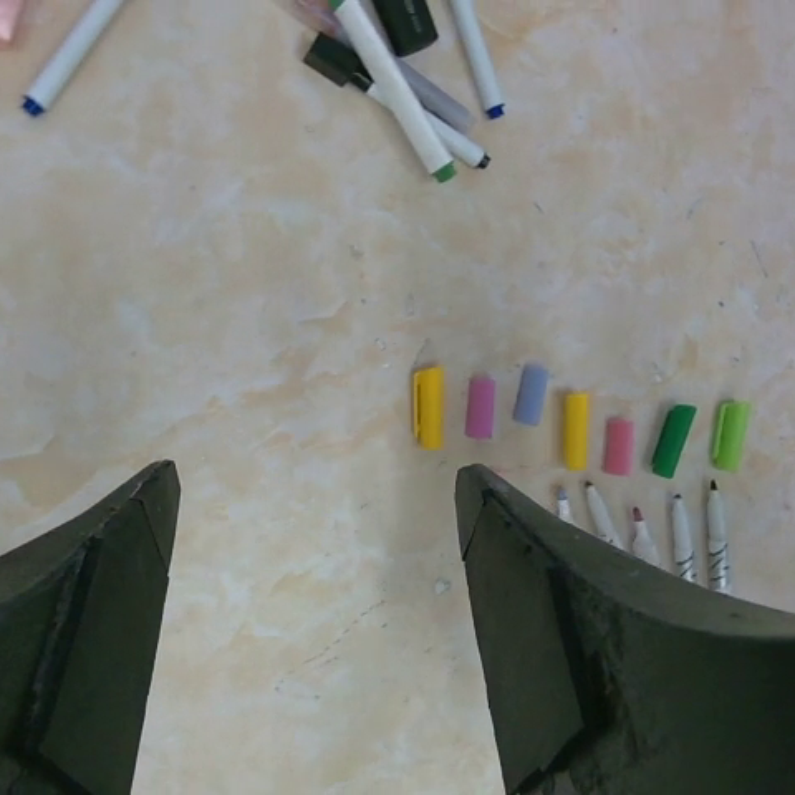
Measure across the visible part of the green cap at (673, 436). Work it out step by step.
Physical size: about 4.1 cm
Edges: (660, 474), (684, 405)
Apparent size = sqrt((684 - 660)^2 + (474 - 405)^2) = 73 px
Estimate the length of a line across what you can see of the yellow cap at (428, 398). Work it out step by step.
Physical size: about 3.9 cm
Edges: (428, 368), (428, 448)
Apparent size = 448 - 368 = 80 px
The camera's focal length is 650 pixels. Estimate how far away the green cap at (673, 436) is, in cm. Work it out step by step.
Depth = focal length * physical size / apparent size = 650 * 4.1 / 73 = 36.5 cm
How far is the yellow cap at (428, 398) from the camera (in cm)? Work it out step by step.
Depth = focal length * physical size / apparent size = 650 * 3.9 / 80 = 31.7 cm
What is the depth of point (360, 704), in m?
0.326
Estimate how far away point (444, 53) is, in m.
0.326
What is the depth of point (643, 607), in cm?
7.1
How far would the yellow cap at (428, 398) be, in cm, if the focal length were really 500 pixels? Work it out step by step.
Depth = focal length * physical size / apparent size = 500 * 3.9 / 80 = 24.4 cm
